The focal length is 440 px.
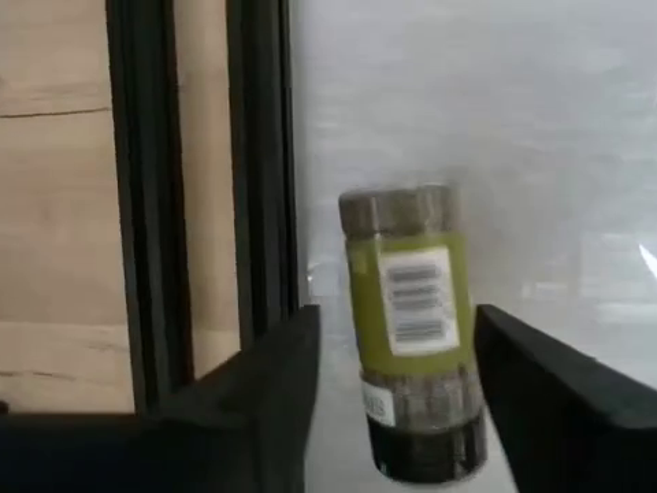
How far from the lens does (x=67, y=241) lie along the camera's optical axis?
8.59 inches

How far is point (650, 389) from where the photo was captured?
62 millimetres

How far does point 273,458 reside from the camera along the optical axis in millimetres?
67

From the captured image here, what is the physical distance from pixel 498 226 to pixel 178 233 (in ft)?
0.450

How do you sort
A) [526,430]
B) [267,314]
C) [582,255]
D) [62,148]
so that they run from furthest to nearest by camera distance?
[62,148]
[267,314]
[582,255]
[526,430]

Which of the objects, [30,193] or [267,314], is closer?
[267,314]

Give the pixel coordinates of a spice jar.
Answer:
(414, 315)

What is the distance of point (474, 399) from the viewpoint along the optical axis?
0.136m

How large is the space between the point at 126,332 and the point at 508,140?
187 mm

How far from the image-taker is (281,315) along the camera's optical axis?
193mm

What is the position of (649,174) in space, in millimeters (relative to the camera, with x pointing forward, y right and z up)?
(159, 122, 27)

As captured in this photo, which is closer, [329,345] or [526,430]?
[526,430]

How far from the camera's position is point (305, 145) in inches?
7.68

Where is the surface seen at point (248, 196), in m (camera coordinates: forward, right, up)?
(0.188, -0.033, 0.021)

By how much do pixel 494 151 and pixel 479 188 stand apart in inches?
0.62

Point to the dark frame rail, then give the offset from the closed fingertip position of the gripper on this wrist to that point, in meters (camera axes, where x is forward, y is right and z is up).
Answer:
(153, 206), offset (0.088, -0.093, 0.037)

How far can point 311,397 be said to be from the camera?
9.4 cm

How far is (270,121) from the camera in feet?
0.609

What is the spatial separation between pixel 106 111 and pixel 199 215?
62mm
